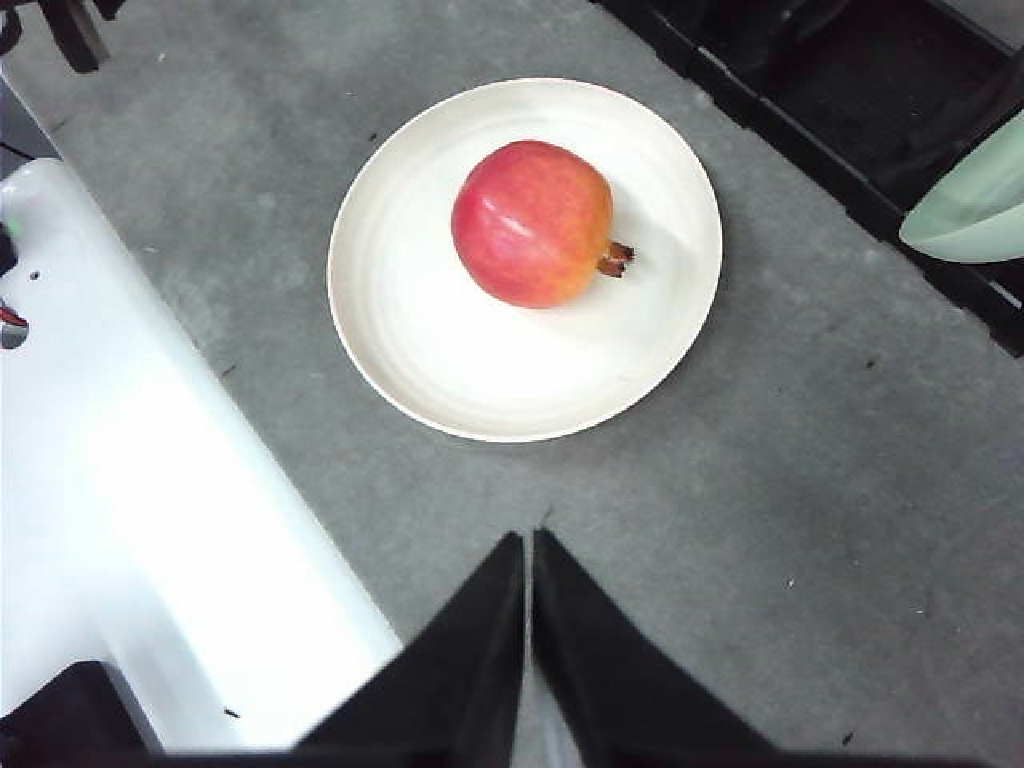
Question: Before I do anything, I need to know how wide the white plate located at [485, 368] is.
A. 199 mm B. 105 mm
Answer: A

